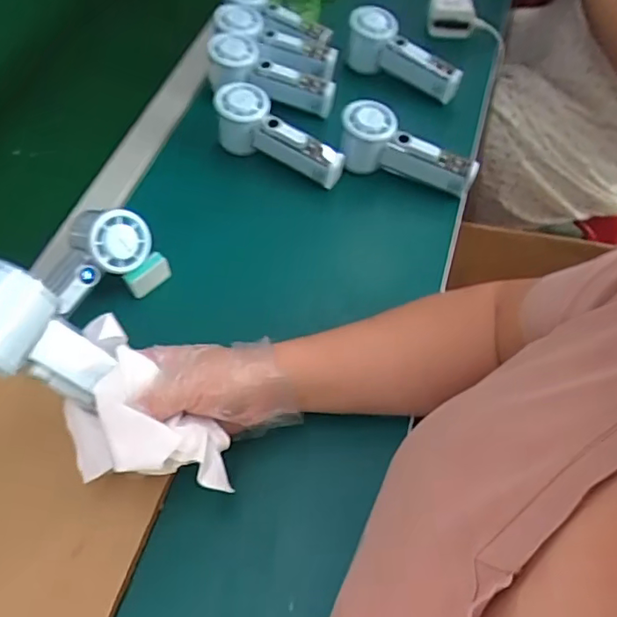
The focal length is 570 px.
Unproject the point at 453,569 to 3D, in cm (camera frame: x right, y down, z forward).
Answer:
(6.8, 12.3, 26.7)

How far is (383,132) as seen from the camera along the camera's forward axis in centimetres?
60.1

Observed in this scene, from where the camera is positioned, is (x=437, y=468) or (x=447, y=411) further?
(x=447, y=411)

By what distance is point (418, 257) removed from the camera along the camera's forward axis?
70.3cm

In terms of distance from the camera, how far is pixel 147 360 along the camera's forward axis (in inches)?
16.27

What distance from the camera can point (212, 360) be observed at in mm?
410

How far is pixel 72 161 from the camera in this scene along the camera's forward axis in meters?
1.607

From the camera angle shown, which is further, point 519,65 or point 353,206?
point 519,65

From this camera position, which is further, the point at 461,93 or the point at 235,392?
the point at 461,93

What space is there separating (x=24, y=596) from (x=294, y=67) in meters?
0.589

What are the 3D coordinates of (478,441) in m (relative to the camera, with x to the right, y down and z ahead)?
(0.092, 0.072, 0.308)

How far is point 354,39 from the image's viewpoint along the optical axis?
72.6 centimetres

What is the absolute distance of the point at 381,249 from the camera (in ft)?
2.303

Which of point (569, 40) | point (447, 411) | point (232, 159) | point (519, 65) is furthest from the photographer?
point (519, 65)

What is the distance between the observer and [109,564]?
1.335 feet

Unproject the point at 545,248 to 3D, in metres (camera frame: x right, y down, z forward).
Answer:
(0.442, -0.112, 1.057)

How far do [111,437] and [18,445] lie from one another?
0.122 metres

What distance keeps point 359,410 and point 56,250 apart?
0.339m

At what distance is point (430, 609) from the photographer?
0.268 meters

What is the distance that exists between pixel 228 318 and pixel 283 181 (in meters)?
0.198

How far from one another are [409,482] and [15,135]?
1.490m

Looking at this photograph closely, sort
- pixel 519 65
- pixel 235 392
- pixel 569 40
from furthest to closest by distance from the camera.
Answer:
pixel 519 65 → pixel 569 40 → pixel 235 392

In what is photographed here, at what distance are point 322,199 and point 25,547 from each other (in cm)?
45.0
